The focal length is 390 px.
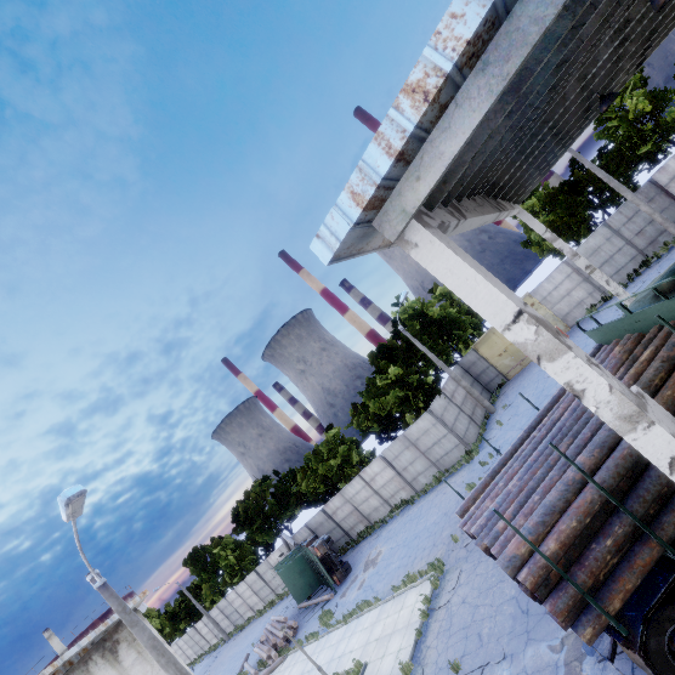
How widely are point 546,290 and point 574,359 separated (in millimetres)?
26802

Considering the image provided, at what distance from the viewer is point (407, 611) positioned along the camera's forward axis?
49.6 ft

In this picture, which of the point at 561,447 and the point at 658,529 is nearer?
the point at 658,529

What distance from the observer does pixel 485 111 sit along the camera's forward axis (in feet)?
10.6

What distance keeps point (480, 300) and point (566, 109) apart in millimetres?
9084

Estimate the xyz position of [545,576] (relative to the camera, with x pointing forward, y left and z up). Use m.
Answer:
(5.78, -3.23, -3.71)

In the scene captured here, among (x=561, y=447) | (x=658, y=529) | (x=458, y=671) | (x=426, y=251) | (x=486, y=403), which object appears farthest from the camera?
(x=486, y=403)

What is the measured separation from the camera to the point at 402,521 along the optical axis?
24.7m

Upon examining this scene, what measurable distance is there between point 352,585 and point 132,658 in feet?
45.0

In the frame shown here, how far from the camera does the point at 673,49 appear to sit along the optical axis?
2615 inches

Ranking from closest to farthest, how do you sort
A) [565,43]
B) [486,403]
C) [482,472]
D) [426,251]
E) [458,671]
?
[426,251], [565,43], [458,671], [482,472], [486,403]

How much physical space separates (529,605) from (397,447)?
16745 mm

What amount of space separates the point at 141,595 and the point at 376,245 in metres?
15.4

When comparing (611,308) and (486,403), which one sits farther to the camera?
(486,403)

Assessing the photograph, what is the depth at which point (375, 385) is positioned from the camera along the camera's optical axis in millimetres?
31303

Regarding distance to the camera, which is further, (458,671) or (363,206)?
(458,671)

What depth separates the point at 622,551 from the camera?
236 inches

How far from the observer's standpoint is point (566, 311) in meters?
26.9

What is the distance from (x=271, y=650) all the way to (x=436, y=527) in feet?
46.2

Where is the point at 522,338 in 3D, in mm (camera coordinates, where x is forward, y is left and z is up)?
(3785, -1820, -14)

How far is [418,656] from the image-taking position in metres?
12.2

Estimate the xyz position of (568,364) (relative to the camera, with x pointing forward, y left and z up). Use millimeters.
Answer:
(3657, -2209, -268)

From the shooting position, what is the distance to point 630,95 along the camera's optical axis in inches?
958
